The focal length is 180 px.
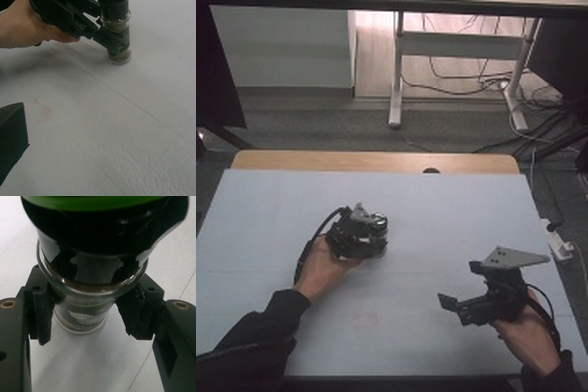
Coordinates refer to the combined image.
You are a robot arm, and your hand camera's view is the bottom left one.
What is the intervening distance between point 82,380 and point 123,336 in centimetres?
4.3

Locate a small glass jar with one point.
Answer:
(86, 283)

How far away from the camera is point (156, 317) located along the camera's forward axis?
0.209ft

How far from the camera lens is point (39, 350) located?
12.3 cm

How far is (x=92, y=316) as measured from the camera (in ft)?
0.264

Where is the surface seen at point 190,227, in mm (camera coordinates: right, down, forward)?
(91, -66, 189)

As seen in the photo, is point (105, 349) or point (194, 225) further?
point (194, 225)

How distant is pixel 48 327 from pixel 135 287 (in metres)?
0.036

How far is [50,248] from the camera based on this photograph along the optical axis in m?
0.043

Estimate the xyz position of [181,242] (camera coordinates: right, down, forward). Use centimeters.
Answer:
(7.8, -4.9, 18.0)

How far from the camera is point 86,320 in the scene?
0.087 metres

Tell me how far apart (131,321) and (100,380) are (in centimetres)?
7.0

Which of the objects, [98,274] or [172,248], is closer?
[98,274]

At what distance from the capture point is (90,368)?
12.4 centimetres

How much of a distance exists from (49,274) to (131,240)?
3.0 cm

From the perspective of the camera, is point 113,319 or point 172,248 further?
point 172,248

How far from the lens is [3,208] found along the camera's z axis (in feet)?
0.550

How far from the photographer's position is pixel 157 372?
0.424ft
